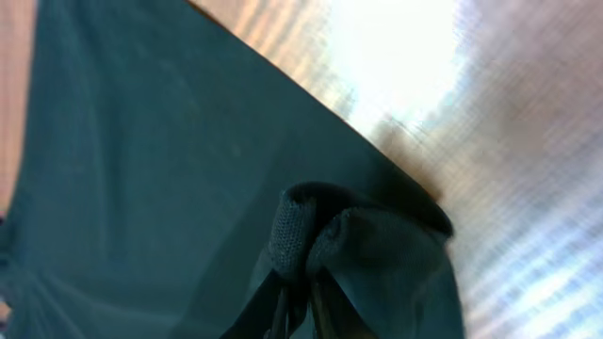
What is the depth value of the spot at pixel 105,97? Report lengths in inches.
8.8
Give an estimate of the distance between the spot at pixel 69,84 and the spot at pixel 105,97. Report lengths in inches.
1.8
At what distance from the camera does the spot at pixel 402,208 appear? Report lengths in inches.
5.6
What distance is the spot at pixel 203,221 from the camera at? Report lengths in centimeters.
21.0
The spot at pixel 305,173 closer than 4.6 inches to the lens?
No.
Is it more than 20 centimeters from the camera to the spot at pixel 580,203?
No.
